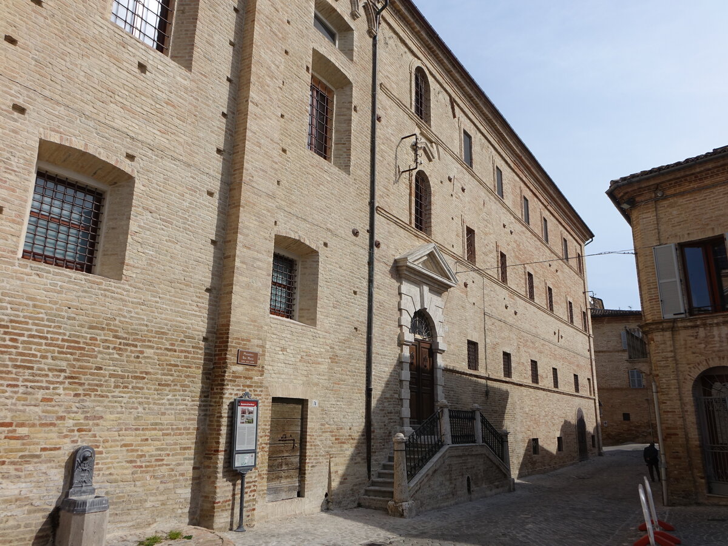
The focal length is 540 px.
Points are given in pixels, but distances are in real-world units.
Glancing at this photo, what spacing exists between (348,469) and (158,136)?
706cm

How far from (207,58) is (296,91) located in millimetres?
2250

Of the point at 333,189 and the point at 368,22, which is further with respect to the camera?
the point at 368,22

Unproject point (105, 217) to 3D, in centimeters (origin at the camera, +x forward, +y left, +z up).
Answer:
(757, 365, 78)

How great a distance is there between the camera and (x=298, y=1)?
1111 cm

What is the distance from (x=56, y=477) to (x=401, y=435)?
240 inches

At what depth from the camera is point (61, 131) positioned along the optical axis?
6777mm

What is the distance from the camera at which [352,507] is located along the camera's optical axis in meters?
10.5

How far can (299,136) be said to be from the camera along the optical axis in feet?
35.3

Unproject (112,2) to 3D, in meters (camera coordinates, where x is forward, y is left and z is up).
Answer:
(7.82, 3.67, 3.95)

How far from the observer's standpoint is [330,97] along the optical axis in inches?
504

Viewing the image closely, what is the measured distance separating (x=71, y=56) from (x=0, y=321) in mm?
3542

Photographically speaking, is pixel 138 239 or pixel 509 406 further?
pixel 509 406

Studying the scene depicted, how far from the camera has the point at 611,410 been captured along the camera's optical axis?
119 feet

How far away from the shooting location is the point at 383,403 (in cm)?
1187

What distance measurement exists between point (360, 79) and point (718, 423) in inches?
451

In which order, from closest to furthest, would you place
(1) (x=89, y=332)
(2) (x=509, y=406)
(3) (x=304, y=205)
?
(1) (x=89, y=332) < (3) (x=304, y=205) < (2) (x=509, y=406)

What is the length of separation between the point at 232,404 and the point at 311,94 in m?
7.35

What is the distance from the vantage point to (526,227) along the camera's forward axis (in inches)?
905

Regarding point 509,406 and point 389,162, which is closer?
point 389,162

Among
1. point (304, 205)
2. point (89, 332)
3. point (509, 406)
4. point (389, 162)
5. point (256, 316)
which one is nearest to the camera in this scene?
point (89, 332)

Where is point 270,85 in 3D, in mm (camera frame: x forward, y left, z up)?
(9781, 1711, 3427)

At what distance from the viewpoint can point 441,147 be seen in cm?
1653
